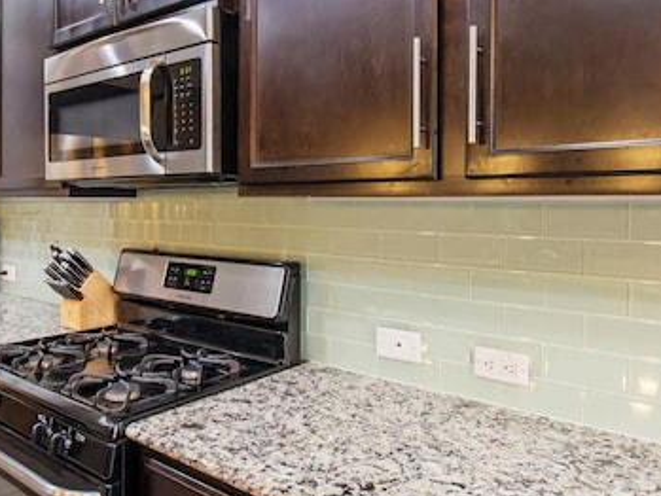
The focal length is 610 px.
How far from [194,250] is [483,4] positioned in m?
1.24

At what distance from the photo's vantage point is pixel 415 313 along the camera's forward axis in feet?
5.18

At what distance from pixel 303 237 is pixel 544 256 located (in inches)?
24.8

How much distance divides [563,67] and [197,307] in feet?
3.96

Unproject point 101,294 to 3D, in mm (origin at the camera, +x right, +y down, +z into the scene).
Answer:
(-817, 168, 2079)

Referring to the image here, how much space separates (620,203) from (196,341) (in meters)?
1.17

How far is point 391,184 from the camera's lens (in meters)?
1.23

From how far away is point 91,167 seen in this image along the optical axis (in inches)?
66.2

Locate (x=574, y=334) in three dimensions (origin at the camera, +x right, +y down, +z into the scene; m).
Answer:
(0.49, 0.18, 1.39)

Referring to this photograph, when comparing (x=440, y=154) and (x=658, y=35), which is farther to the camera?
(x=440, y=154)

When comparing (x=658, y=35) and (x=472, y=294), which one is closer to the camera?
(x=658, y=35)

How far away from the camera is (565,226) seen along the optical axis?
1383 millimetres

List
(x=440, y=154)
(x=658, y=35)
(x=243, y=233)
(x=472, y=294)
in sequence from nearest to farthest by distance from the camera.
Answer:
(x=658, y=35)
(x=440, y=154)
(x=472, y=294)
(x=243, y=233)

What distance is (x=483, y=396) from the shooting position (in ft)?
4.90

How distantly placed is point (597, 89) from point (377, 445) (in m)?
0.72

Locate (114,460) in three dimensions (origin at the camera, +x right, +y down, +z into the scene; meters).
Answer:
(-0.44, 0.44, 1.21)

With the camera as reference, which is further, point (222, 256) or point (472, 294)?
point (222, 256)

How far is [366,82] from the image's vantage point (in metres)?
1.23

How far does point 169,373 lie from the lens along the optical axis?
1.57 meters

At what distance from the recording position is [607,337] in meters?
1.35

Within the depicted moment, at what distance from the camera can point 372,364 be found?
1650 mm

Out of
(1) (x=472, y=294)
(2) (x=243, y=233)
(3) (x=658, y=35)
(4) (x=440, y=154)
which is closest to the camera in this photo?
(3) (x=658, y=35)

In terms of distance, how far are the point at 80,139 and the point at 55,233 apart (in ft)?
3.15
